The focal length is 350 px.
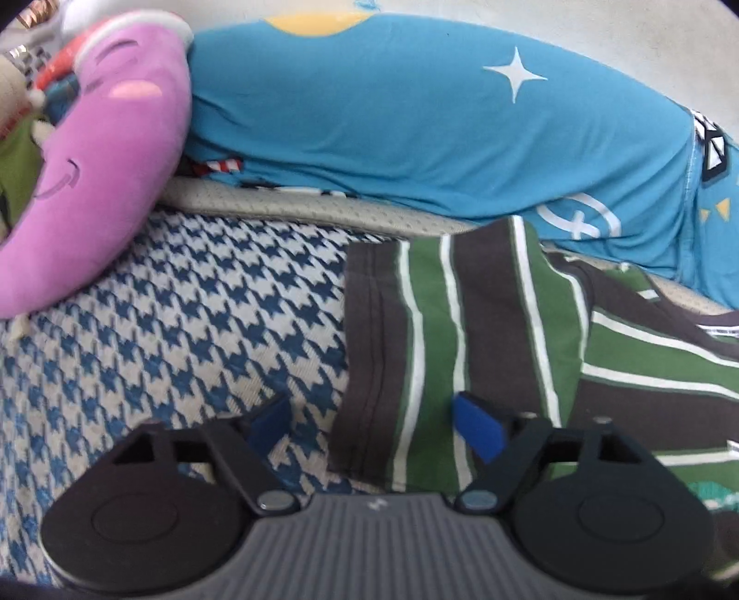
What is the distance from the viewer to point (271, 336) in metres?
0.184

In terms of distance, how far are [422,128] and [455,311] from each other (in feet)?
0.506

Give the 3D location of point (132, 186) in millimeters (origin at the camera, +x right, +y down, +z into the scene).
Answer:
(-164, -88, 176)

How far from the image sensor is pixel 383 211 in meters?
0.258

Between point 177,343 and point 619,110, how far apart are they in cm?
36.3

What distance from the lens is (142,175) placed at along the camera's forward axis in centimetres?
17.9

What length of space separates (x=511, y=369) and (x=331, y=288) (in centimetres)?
11.6

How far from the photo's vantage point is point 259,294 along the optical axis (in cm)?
20.4

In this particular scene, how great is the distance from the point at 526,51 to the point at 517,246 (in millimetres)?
177

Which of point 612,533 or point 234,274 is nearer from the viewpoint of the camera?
point 612,533

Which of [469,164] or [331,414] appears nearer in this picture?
[331,414]

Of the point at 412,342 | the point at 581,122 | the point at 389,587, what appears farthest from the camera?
the point at 581,122

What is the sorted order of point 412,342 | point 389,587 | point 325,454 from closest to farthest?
point 389,587, point 325,454, point 412,342

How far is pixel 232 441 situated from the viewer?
0.083m

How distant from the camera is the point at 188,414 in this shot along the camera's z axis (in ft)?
0.492

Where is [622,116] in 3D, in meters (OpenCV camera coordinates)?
(0.200, -0.163, 0.188)

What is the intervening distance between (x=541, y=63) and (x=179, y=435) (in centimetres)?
32.2

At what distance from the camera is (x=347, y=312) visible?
0.185 meters

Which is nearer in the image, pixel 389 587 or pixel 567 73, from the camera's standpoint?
pixel 389 587

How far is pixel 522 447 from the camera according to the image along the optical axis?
81 millimetres

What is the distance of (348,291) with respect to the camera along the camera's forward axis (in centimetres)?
19.6

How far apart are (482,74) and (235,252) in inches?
9.16

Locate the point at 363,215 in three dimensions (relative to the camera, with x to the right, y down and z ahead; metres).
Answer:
(-0.010, -0.077, 0.253)
